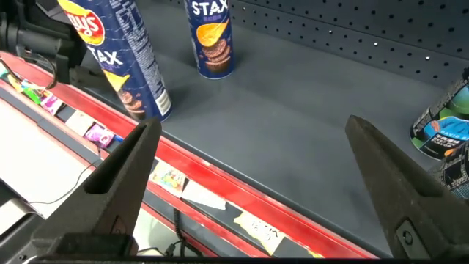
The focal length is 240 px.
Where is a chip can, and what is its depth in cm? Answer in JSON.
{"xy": [106, 21], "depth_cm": 21.1}
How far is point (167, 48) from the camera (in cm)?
47.4
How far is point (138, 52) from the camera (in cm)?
25.1
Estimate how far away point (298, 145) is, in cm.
32.5
